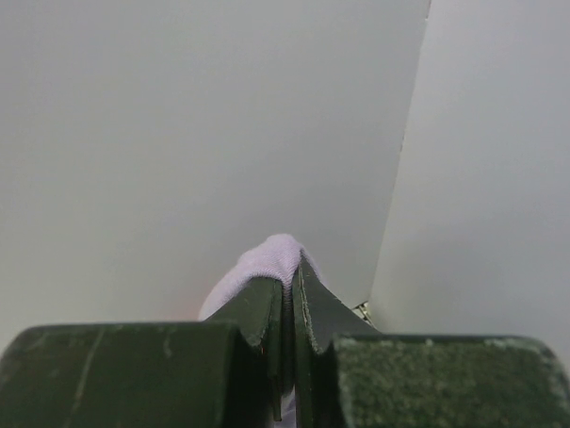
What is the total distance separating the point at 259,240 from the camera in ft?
1.61

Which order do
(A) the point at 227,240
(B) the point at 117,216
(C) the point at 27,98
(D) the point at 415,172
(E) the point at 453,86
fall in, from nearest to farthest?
(C) the point at 27,98
(B) the point at 117,216
(E) the point at 453,86
(A) the point at 227,240
(D) the point at 415,172

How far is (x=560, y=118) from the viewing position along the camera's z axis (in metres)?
0.31

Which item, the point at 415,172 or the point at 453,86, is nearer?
the point at 453,86

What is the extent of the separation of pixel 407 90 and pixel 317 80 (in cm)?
13.5

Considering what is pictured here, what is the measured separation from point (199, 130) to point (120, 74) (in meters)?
0.09

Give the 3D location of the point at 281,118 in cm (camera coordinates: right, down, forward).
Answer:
(-0.4, -10.1, 39.3)

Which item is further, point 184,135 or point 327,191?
point 327,191

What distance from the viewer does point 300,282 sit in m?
0.11

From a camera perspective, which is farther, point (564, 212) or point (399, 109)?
point (399, 109)

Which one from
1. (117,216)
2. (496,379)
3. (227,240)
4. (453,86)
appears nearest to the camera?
(496,379)

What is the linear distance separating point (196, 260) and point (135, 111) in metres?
0.20

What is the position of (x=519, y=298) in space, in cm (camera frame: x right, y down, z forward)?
(26.2, 9.4, 40.4)

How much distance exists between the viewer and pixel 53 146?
309mm

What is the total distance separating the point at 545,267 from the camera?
36.5cm

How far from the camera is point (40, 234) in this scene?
1.149ft

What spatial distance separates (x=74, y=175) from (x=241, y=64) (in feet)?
0.59

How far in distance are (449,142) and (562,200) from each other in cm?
13.8

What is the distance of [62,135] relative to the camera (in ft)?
1.01

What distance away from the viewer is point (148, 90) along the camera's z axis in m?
0.32

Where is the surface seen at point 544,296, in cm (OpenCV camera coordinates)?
(26.9, 8.5, 37.5)

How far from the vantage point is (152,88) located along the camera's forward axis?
1.036 feet

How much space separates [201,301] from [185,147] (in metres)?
0.23
